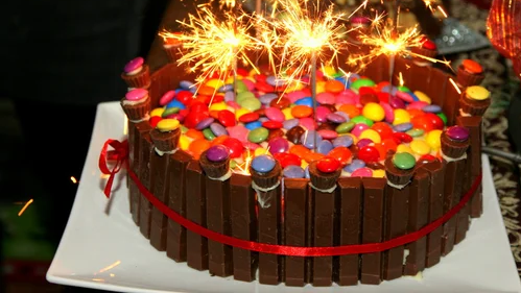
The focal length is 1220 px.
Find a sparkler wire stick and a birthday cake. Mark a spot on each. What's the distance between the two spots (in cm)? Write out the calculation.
Sparkler wire stick: pixel (399, 0), depth ≈ 94.6 cm
Birthday cake: pixel (306, 170), depth ≈ 91.8 cm
Gap across the image ≈ 14.8 cm
Depth gap = 94.6 - 91.8 = 2.8 cm
Total distance = √(gap across the image² + depth gap²) = √(14.8² + 2.8²) = 15.1 cm
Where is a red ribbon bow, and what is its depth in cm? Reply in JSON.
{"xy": [113, 156], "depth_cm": 98.0}
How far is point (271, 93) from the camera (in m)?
1.026
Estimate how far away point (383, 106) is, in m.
0.997
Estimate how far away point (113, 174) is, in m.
0.967
